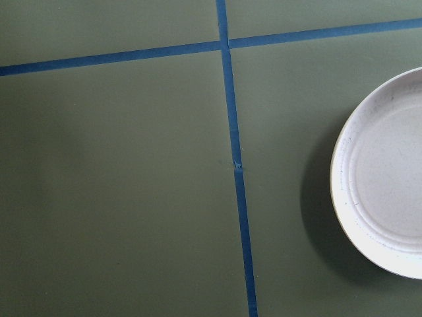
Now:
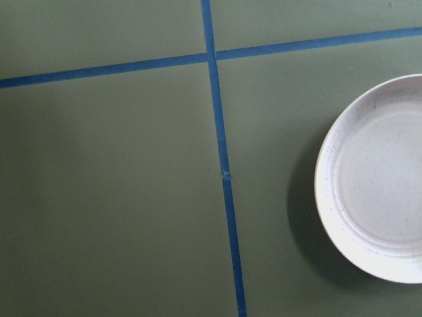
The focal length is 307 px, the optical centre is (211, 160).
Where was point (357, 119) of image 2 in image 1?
[374, 110]
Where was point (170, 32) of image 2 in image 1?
[182, 19]
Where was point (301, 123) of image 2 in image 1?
[316, 115]
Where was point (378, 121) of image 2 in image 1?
[395, 113]
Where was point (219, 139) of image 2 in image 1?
[232, 130]
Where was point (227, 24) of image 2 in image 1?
[242, 11]
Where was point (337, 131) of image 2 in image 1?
[354, 122]
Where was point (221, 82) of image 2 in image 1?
[235, 71]
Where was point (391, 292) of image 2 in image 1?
[405, 288]
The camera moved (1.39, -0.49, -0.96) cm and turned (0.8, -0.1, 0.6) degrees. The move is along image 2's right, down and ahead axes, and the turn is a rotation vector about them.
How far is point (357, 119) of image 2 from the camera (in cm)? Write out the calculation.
Same point in image 1: (374, 110)
Lens distortion: small
With the camera's turn undone = (374, 110) rotated by (-0.8, 0.1, -0.6) degrees = (374, 113)
Parallax in x = 374 − 357 = 17 px
Pixels from centre = 374 − 211 = 163 px
Depth = (focal length × move right − pixels from centre × move ahead) ÷ parallax = (307 × 1.39 − 163 × (-0.96)) ÷ 17 = (426.73 − (-156.48)) ÷ 17 = 583.21 ÷ 17 = 34.3 cm
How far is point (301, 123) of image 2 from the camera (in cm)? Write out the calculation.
Same point in image 1: (316, 115)
Lens distortion: small
With the camera's turn undone = (316, 115) rotated by (-0.8, 0.1, -0.6) degrees = (316, 118)
Parallax in x = 316 − 301 = 15 px
Pixels from centre = 316 − 211 = 105 px
Depth = (focal length × move right − pixels from centre × move ahead) ÷ parallax = (307 × 1.39 − 105 × (-0.96)) ÷ 15 = (426.73 − (-100.8)) ÷ 15 = 527.53 ÷ 15 = 35.2 cm
